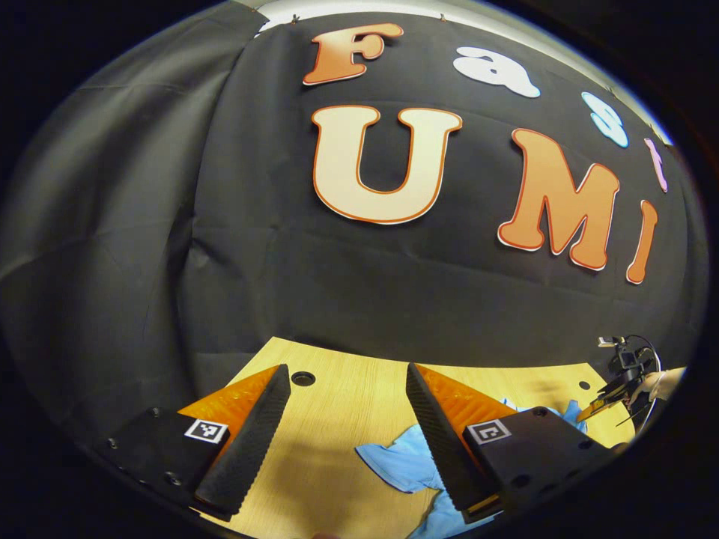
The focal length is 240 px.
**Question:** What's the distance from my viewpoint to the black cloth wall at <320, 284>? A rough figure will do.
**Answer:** ~0.57 m

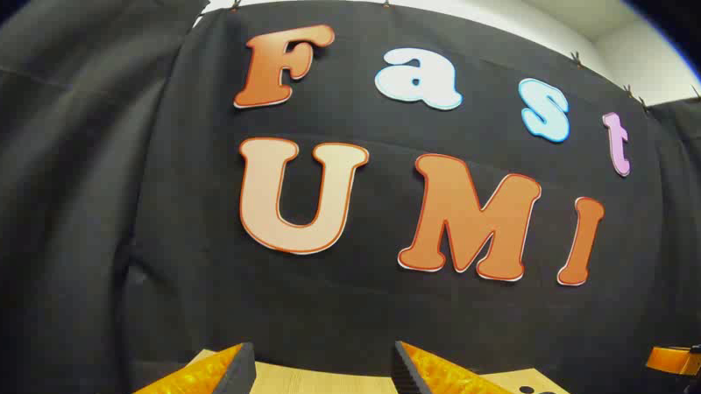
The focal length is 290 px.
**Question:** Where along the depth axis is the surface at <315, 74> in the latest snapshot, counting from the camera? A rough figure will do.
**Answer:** ~0.72 m

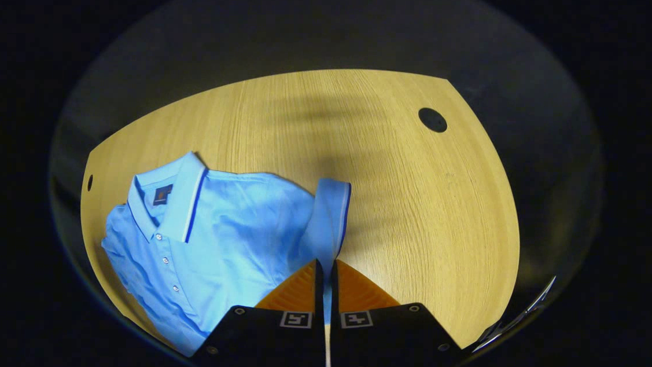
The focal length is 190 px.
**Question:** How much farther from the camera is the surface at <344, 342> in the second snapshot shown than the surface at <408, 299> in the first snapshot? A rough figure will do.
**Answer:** 0.12 m

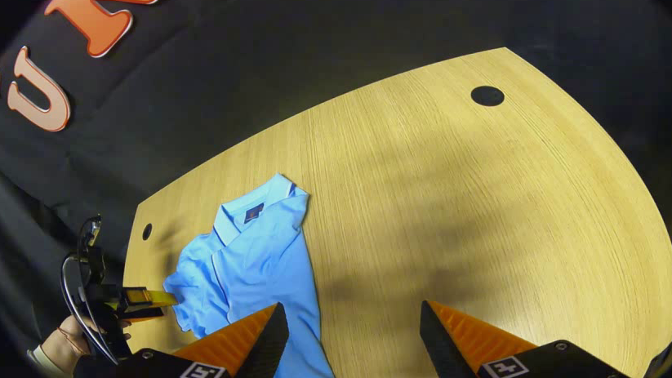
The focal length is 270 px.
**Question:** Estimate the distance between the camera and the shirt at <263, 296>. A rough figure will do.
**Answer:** ~0.31 m

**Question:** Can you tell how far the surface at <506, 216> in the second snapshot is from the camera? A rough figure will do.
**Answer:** ~0.66 m

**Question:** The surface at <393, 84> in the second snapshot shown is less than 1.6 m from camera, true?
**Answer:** yep

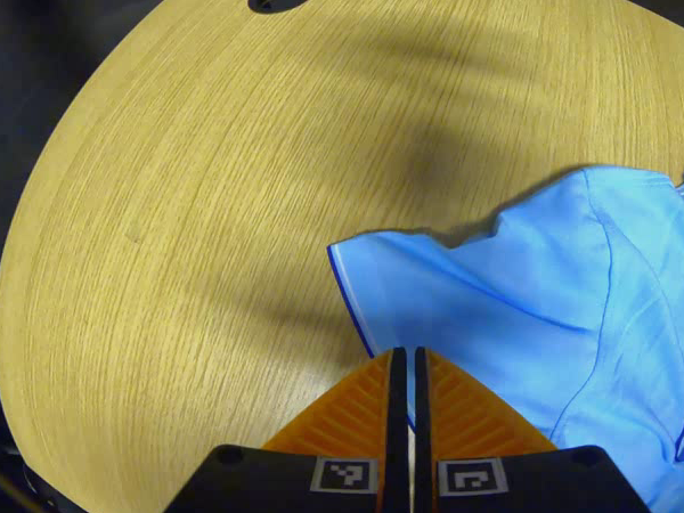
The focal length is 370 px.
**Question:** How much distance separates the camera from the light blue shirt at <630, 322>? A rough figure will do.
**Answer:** ~0.15 m

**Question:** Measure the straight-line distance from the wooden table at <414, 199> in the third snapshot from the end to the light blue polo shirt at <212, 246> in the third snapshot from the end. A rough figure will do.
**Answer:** ~0.23 m

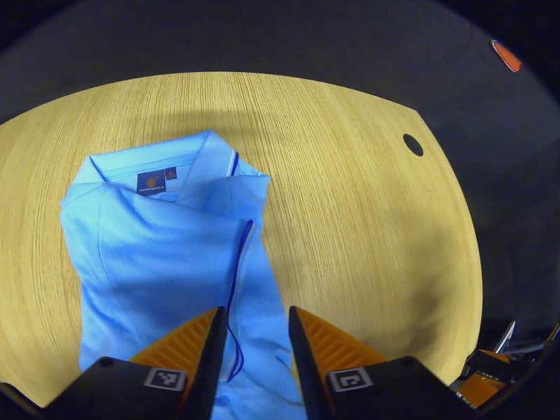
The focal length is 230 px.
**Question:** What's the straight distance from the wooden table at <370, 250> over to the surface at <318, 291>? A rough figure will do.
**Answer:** ~0.09 m

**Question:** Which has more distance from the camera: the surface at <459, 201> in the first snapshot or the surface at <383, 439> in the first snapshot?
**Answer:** the surface at <459, 201> in the first snapshot

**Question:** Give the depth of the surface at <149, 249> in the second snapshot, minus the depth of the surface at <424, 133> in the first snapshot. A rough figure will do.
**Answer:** 0.17 m

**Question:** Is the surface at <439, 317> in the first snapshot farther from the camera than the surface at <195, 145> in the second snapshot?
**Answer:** nope

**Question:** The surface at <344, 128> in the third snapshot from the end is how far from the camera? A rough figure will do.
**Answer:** ~0.43 m

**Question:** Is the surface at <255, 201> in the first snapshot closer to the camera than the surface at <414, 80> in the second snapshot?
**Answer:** yep

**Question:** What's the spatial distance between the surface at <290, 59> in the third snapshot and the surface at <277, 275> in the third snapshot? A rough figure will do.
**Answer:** ~0.35 m

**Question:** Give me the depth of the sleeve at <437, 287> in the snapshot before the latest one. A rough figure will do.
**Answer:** ~0.17 m

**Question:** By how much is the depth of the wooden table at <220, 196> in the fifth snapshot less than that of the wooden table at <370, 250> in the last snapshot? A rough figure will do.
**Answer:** 0.03 m

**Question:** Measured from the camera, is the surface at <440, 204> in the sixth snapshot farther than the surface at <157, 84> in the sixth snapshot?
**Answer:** yep

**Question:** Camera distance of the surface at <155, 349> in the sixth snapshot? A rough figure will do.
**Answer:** ~0.07 m

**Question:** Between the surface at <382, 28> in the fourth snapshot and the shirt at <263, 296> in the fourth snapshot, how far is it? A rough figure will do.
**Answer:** ~0.49 m

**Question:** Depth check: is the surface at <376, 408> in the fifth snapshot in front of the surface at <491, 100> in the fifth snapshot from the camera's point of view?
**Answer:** yep

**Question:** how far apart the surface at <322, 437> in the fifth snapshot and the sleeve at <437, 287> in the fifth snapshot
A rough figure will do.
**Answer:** ~0.10 m

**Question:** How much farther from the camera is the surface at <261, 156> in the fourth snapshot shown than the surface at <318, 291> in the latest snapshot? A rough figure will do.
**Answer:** 0.29 m

